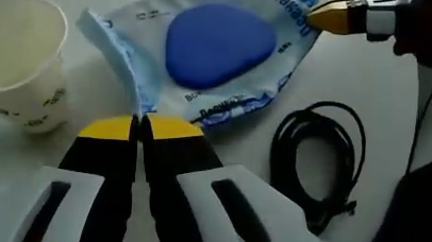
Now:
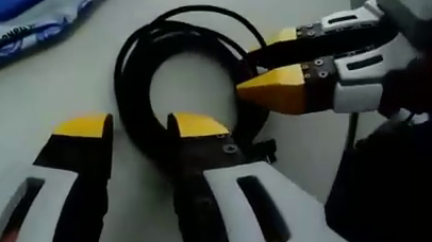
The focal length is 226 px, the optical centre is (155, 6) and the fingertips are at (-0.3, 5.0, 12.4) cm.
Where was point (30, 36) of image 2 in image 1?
[237, 108]
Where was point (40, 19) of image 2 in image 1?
[242, 93]
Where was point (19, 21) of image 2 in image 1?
[223, 93]
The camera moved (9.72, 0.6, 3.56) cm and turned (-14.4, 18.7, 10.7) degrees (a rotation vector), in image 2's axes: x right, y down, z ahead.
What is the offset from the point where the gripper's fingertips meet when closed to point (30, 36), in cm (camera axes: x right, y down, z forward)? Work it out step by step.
Match in image 1: (237, 108)
Lens distortion: too large to triangulate
Depth ≈ 13.0 cm
Right of the camera ≈ -8.2 cm
Down from the camera ≈ 2.0 cm
Offset = (right, down, depth) - fingertips = (-8.2, 2.0, 13.0) - (-0.3, 5.0, 12.4) = (-7.9, -3.0, 0.6) cm
Between the fingers? no
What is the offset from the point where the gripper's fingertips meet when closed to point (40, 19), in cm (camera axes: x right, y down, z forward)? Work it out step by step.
Match in image 1: (242, 93)
Lens distortion: too large to triangulate
Depth ≈ 13.8 cm
Right of the camera ≈ -7.7 cm
Down from the camera ≈ 0.9 cm
Offset = (right, down, depth) - fingertips = (-7.7, 0.9, 13.8) - (-0.3, 5.0, 12.4) = (-7.4, -4.1, 1.4) cm
Between the fingers? no
